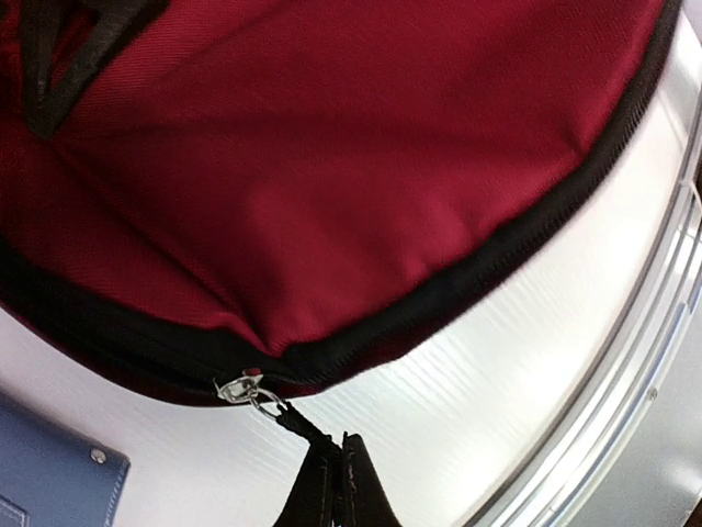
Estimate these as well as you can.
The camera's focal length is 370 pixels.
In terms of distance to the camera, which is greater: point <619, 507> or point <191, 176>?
For point <619, 507> versus point <191, 176>, the deeper object is point <619, 507>.
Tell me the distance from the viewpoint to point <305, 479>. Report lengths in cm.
In this image, the depth of point <305, 479> is roughly 6.9 centimetres.
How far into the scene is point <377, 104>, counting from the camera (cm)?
The distance between the lens and point <377, 104> is 12.7 centimetres.
